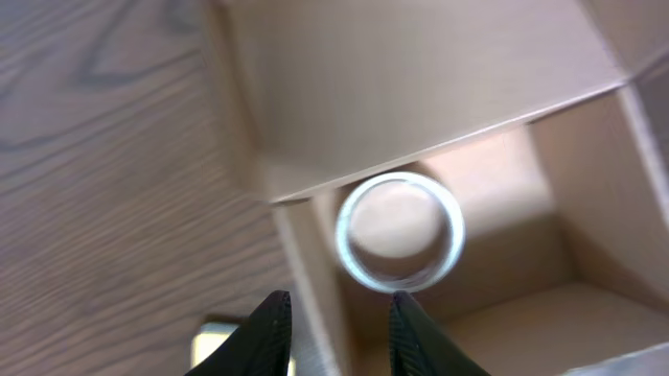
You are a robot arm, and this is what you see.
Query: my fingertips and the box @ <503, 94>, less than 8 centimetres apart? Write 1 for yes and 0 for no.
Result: 0
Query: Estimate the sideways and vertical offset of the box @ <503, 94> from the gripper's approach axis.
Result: right: 8.6 centimetres / up: 3.9 centimetres
